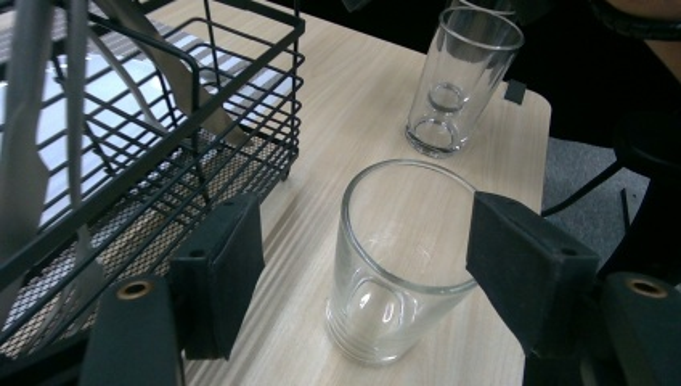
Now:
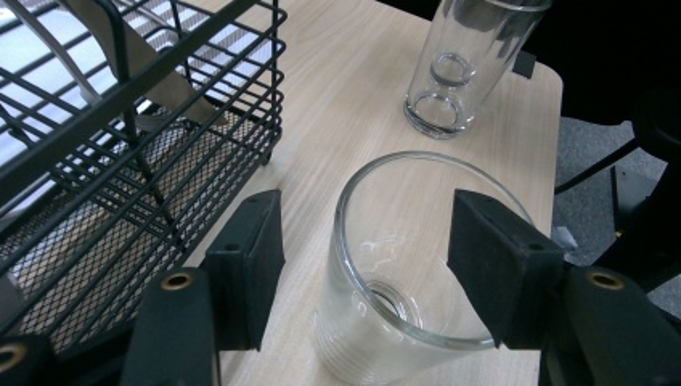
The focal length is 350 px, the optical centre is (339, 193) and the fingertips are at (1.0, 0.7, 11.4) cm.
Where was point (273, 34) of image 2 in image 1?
[293, 72]
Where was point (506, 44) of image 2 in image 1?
[493, 73]
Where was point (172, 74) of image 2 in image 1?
[220, 108]
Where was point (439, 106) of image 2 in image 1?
[436, 130]
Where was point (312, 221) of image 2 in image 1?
[324, 227]
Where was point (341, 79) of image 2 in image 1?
[349, 108]
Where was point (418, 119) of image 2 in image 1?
[418, 142]
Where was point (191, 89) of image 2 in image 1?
[229, 119]
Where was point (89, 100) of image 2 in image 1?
[150, 123]
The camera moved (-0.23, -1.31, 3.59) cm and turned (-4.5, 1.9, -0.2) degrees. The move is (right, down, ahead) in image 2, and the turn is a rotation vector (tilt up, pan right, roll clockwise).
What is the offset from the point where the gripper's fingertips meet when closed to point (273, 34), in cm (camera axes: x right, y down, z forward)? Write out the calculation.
Match in image 1: (293, 72)
Lens distortion: small
With the camera's turn undone = (293, 72) rotated by (4.5, -1.9, 0.2) degrees = (280, 39)
Parallax in x = 280 - 273 = 7 px, too small to triangulate
Estimated depth ≈ 17.1 cm
Right of the camera = (x - centre x) * depth / focal length = (273 - 339) * 17.1 / 350 = -3.2 cm
Down from the camera = (y - centre y) * depth / focal length = (34 - 193) * 17.1 / 350 = -7.8 cm
Offset = (right, down, depth) - fingertips = (-3.2, -7.8, 17.1) - (1.0, 0.7, 11.4) = (-4.2, -8.5, 5.7) cm
Between the fingers? no
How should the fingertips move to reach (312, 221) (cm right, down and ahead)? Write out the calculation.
Match in image 1: (324, 227)
Lens distortion: small
With the camera's turn undone = (324, 227) rotated by (4.5, -1.9, 0.2) degrees = (312, 199)
Parallax in y = 199 - 221 = -22 px
Pixels from centre = 199 - 193 = 6 px
Depth = (focal length * move down - pixels from centre * move ahead) / parallax = (350 * (-1.31) - 6 * 3.59) / (-22) = (-458.5 - 21.54) / (-22) = -480.04 / (-22) = 21.8 cm
Right of the camera = (x - centre x) * depth / focal length = (312 - 339) * 21.8 / 350 = -1.7 cm
Down from the camera = (y - centre y) * depth / focal length = (221 - 193) * 21.8 / 350 = 1.7 cm
Offset = (right, down, depth) - fingertips = (-1.7, 1.7, 21.8) - (1.0, 0.7, 11.4) = (-2.7, 1.0, 10.4) cm
Between the fingers? no
